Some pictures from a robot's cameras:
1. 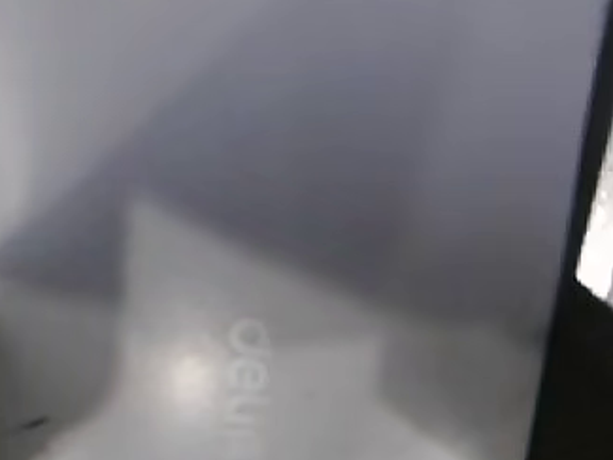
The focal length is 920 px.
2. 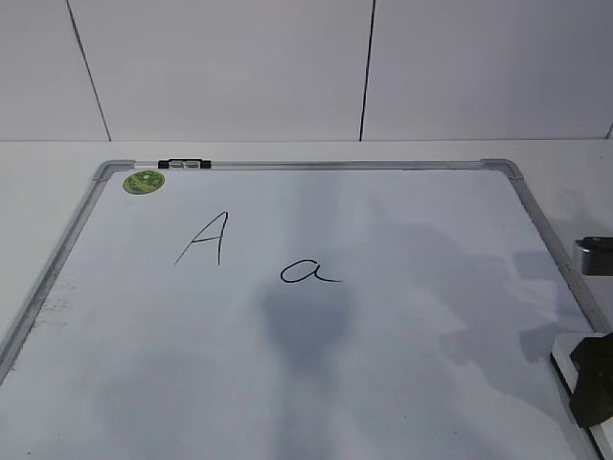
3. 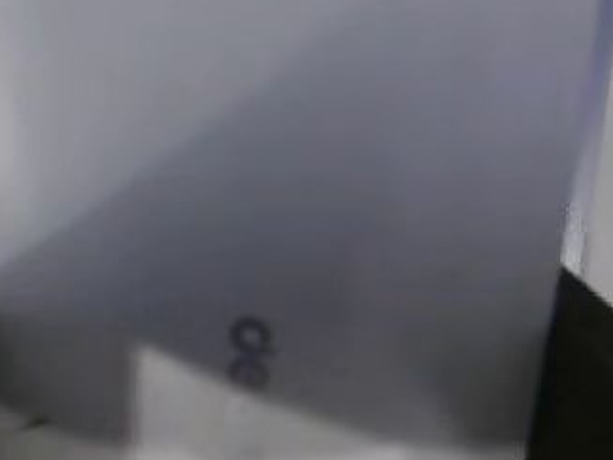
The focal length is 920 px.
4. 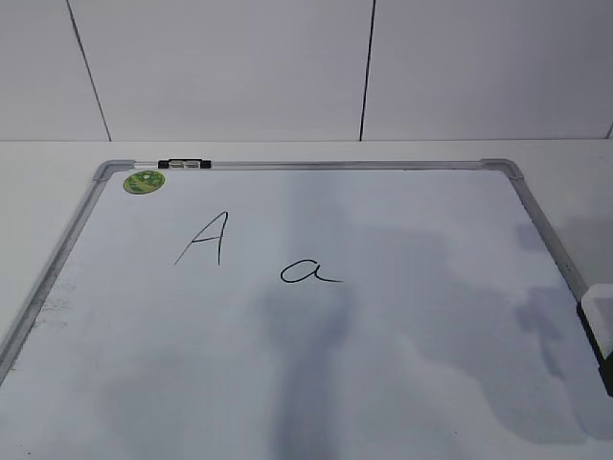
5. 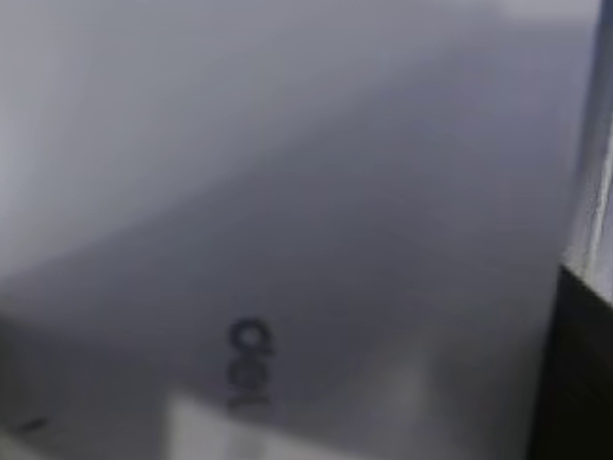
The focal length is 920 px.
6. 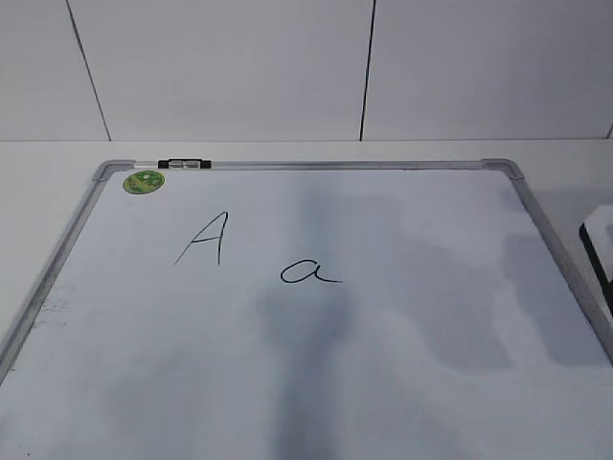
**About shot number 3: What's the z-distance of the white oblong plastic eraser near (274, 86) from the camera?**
8.8 centimeters

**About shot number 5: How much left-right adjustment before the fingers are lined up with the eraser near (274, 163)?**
0.2 centimeters to the right

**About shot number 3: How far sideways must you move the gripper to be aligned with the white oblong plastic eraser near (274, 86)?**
0.2 centimeters to the right

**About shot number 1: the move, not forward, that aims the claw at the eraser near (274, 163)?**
0.2 centimeters to the right, then 3.1 centimeters up

